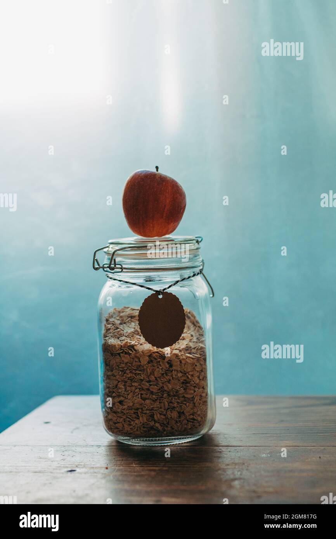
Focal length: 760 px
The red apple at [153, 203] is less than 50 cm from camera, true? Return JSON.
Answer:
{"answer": false}
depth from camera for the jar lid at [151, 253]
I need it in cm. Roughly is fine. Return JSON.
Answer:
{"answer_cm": 80}
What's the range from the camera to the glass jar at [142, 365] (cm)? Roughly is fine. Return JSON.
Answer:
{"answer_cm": 78}
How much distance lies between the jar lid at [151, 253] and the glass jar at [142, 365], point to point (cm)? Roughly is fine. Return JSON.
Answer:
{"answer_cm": 12}
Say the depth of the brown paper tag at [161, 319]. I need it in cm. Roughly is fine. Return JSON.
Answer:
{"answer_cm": 78}
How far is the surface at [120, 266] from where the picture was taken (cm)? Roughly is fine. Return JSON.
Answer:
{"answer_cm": 81}
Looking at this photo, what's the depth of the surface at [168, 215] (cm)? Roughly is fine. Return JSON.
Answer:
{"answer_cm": 82}
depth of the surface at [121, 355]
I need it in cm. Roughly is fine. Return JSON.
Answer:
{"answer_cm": 79}
